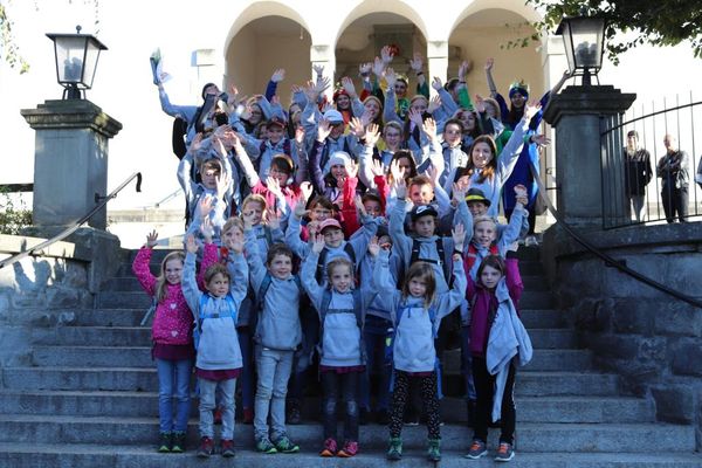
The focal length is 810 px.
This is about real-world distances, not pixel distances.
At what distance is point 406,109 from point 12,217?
16.7ft

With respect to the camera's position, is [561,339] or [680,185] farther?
[680,185]

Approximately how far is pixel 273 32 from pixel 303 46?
31.6 inches

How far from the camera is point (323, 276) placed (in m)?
5.83

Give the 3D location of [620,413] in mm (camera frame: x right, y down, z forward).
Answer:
(1996, 1329, 5965)

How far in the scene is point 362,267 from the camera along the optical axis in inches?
233

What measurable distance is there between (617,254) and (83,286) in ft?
16.1

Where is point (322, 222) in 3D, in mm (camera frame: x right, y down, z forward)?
(-209, -81, 5883)

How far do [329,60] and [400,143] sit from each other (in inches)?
328

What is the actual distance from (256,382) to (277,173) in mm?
1991

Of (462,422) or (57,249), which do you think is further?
(57,249)

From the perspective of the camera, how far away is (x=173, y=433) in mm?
5484

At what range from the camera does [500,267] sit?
5516mm

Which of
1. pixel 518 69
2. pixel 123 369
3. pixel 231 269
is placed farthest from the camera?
pixel 518 69

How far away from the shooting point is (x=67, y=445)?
5723 mm

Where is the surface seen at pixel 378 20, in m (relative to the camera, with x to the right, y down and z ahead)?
(0.61, -4.77, 18.02)

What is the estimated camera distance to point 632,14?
8664 mm

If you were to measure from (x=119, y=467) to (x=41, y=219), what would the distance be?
137 inches

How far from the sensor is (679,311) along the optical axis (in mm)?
5891

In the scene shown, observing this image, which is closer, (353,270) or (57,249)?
(353,270)

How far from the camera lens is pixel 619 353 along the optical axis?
6.28 metres

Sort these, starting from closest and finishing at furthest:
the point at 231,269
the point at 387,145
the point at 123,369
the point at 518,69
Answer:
the point at 231,269, the point at 123,369, the point at 387,145, the point at 518,69

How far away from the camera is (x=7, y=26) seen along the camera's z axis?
345 inches
